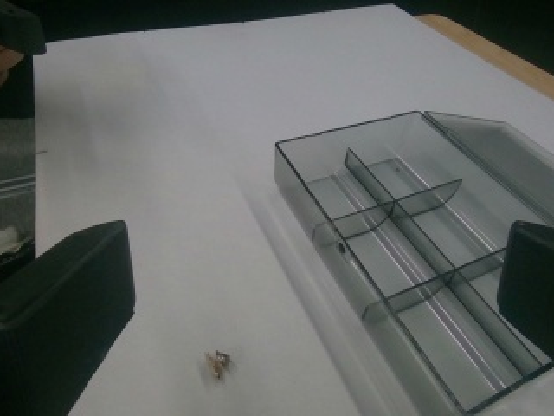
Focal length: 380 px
Quick sanity check: the surface at (425, 117) more than 30 in out from the camera? (Y/N)
Answer:
N.
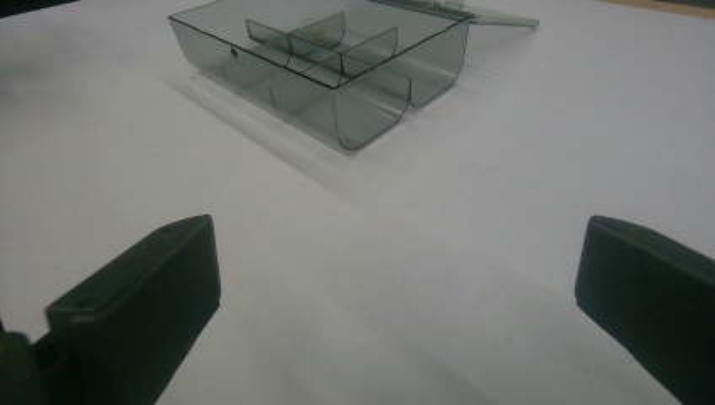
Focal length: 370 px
Quick sanity check: the surface at (86, 247) more than 20 in out from the camera? (Y/N)
Answer:
N.
